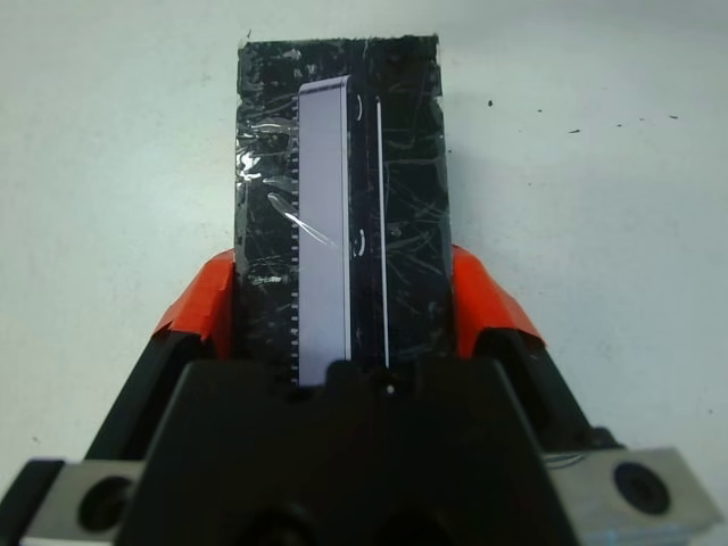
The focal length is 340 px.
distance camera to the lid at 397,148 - 4.1 inches.
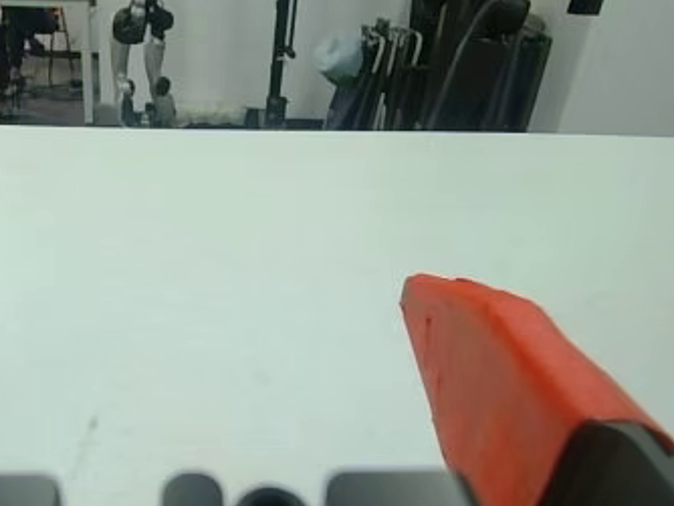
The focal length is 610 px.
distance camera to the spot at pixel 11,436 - 7.6 inches.
